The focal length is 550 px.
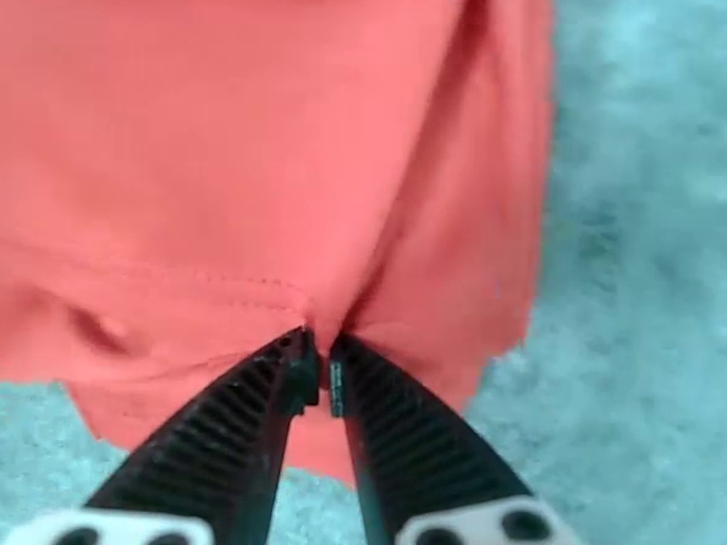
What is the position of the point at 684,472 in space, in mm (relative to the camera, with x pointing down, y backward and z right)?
(58, -162, 93)

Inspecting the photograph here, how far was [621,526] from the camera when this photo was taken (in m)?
0.181

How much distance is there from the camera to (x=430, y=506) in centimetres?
8.3

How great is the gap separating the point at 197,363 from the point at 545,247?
93 mm

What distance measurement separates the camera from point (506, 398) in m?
0.155

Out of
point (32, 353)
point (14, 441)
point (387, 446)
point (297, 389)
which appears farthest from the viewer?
point (14, 441)

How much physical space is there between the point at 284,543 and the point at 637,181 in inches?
7.08

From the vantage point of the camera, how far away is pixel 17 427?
0.189 m

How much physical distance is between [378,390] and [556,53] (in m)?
0.072

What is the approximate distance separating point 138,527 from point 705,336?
0.128 m

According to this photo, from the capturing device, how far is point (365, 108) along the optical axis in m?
0.106

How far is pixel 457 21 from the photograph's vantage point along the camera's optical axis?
9.5cm

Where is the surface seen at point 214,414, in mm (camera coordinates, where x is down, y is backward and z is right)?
(26, -100, -27)

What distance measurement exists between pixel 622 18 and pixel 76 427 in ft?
0.629

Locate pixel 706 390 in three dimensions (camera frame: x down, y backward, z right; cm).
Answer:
(3.0, -14.3, 8.8)

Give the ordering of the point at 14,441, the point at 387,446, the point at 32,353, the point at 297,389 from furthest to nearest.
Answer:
the point at 14,441, the point at 32,353, the point at 297,389, the point at 387,446

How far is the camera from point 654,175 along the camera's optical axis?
0.113 metres

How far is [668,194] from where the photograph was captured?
0.115 metres

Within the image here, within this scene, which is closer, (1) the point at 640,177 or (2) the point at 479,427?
(1) the point at 640,177

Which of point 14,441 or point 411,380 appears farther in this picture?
point 14,441

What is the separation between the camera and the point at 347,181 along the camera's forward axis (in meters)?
0.114

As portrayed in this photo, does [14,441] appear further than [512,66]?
Yes

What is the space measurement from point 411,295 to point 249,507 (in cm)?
5.9
